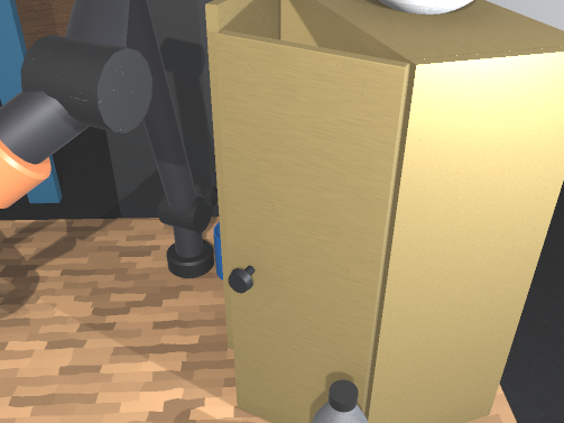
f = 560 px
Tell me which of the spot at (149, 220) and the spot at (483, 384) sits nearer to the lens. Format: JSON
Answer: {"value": "spot at (483, 384)"}
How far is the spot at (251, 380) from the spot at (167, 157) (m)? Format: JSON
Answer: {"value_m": 0.352}
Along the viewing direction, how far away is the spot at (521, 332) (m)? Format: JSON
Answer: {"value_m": 1.778}
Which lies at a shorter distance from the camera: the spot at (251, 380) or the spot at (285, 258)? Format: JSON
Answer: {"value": "spot at (285, 258)"}
